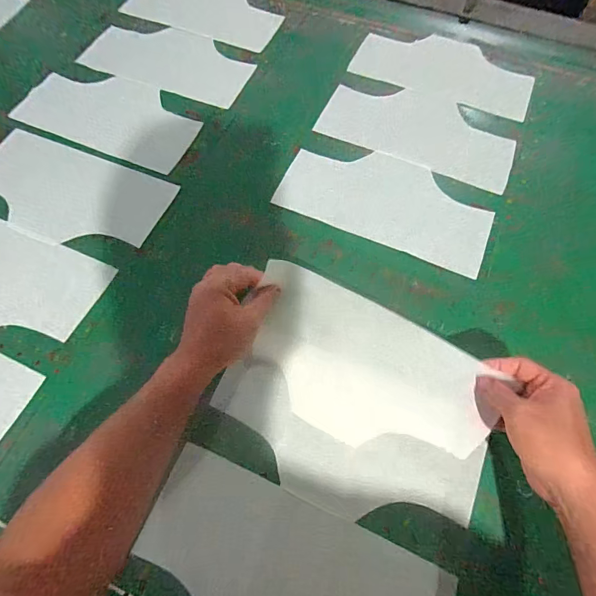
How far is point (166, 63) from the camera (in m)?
0.722
